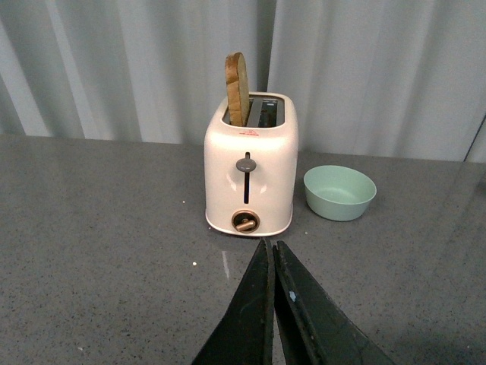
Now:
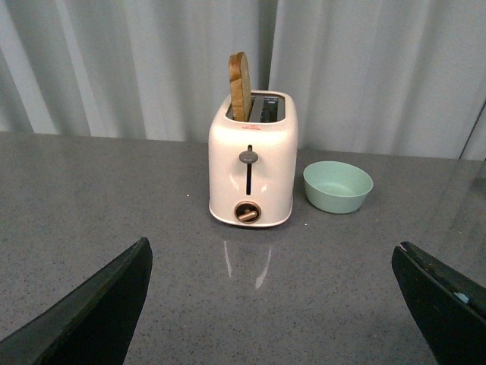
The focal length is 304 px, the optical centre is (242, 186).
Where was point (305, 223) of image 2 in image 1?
[306, 232]
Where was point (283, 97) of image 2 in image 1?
[283, 99]
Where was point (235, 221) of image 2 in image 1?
[233, 231]
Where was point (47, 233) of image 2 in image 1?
[35, 244]
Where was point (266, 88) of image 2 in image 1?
[265, 89]
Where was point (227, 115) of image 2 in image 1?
[224, 119]
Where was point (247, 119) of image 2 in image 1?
[245, 123]
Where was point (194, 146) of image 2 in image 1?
[190, 148]
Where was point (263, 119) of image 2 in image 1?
[261, 122]
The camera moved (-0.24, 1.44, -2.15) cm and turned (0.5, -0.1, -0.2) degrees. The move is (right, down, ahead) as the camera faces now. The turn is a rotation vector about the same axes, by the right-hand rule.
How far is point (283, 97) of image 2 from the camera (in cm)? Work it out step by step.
Match in image 1: (283, 99)
Lens distortion: small
Without the rotation = (283, 99) rotated by (-0.5, 0.1, 0.2) degrees = (284, 102)
Disparity in y = 102 − 97 = 5 px, too small to triangulate
Estimated depth ≈ 53.6 cm
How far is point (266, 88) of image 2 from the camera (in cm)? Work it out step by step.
Match in image 1: (265, 89)
Lens distortion: small
Without the rotation = (265, 89) rotated by (-0.5, 0.1, 0.2) degrees = (266, 92)
Disparity in y = 92 − 88 = 4 px, too small to triangulate
Estimated depth ≈ 66.6 cm
